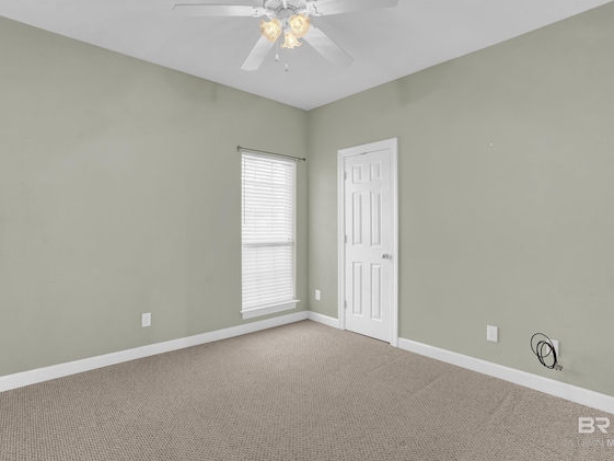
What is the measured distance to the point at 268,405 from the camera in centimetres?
246

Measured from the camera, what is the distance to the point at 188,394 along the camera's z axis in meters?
2.60

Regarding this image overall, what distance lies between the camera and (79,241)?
2924 millimetres

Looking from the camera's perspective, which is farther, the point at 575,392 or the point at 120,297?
the point at 120,297

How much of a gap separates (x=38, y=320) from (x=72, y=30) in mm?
2303

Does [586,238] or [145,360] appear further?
[145,360]

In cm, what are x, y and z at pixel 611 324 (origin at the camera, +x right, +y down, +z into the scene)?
(209, 65, 247)

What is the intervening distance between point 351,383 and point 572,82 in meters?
2.80

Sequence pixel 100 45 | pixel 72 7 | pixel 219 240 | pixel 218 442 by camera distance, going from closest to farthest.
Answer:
pixel 218 442 < pixel 72 7 < pixel 100 45 < pixel 219 240

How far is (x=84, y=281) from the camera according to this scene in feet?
9.68

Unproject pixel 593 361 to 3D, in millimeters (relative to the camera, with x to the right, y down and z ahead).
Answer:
(2024, 927, 2529)

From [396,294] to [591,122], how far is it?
7.00 feet

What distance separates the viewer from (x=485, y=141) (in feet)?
10.1

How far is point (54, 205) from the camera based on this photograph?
2802 millimetres

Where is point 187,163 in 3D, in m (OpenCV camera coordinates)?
(-1.22, -0.68, 3.58)

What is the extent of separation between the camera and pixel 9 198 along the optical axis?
8.57 ft

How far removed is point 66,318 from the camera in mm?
2860

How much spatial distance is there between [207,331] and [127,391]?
114 cm

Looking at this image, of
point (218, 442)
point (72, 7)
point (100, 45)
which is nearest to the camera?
point (218, 442)

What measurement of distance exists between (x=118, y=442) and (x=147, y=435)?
15 cm

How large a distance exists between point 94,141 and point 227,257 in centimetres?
167

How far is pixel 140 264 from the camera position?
3264 millimetres

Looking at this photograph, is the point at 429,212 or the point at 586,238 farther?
the point at 429,212
